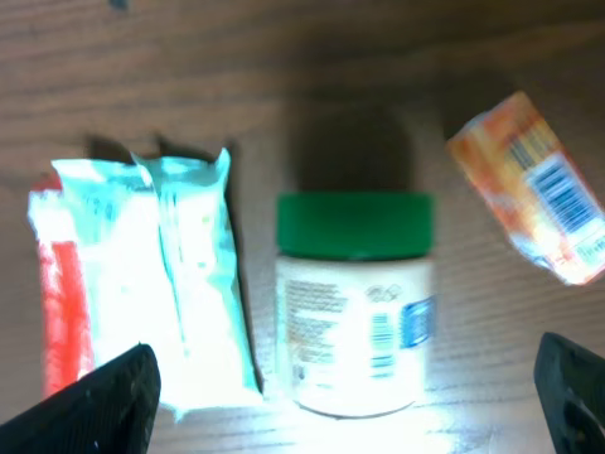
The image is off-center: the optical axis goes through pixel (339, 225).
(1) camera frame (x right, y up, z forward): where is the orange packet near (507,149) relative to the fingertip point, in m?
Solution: 0.063, 0.063, 0.057
